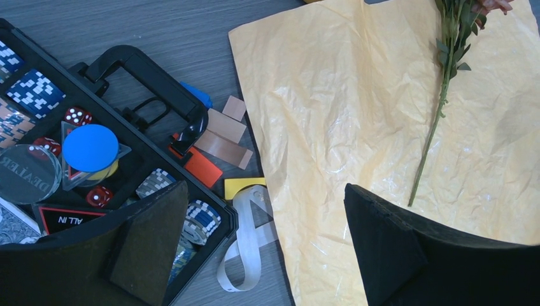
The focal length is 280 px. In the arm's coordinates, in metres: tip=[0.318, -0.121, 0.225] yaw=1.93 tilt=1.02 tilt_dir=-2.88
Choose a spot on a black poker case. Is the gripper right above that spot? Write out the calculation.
Black poker case: pixel (81, 80)
Spot straight below the gripper: (242, 189)
Error right in the picture: about -0.173 m
Error up in the picture: about 0.113 m
Picture right, in the arm's axes = (cos(yaw), sin(yaw)) = (cos(1.93), sin(1.93)) = (-0.352, 0.936)
Picture up, in the arm's axes = (-sin(yaw), cos(yaw)) = (-0.936, -0.352)
Move = error right * picture right + error up * picture up = -0.173 * (-0.352, 0.936) + 0.113 * (-0.936, -0.352) = (-0.045, -0.202) m
Goal = tip + move = (0.318, -0.121) + (-0.045, -0.202) = (0.273, -0.323) m
Length of the move = sqrt((-0.045)^2 + (-0.202)^2) = 0.207 m
Lined up (within 0.02 m)? 0.207 >= 0.02, so no
